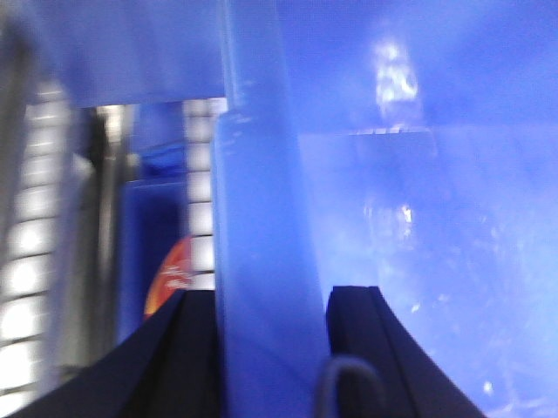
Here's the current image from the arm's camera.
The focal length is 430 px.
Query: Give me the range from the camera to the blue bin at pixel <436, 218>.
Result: Maybe 29.4 centimeters.
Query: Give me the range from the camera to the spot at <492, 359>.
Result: Maybe 26.6 centimeters.
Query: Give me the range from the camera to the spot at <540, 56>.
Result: Maybe 25.2 centimeters.
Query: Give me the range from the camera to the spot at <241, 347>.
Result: Maybe 9.3 centimeters.
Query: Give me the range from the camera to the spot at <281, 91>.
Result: Maybe 14.3 centimeters.
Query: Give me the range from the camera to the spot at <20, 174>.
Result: Maybe 41.1 centimeters.
